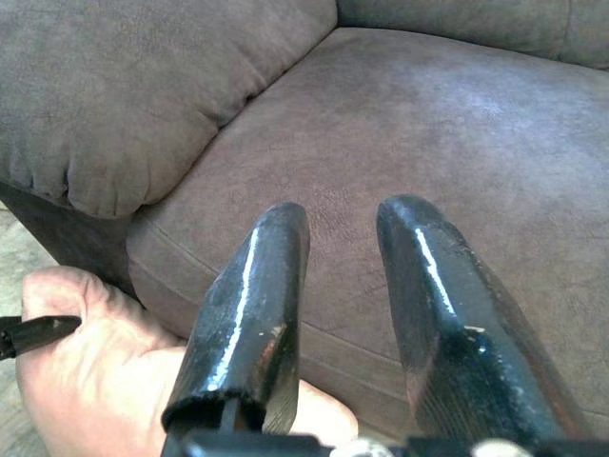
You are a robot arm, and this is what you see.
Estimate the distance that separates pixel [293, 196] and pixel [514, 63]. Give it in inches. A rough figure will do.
Roughly 15 inches.
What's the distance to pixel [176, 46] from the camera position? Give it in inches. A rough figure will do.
The depth is 14 inches.
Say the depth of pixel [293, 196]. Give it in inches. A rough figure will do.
I'd say 13 inches.
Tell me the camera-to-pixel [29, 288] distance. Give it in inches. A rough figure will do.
Roughly 17 inches from the viewpoint.
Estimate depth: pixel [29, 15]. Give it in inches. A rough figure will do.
Its depth is about 11 inches.
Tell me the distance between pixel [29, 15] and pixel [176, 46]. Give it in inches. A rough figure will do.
That's roughly 4 inches.
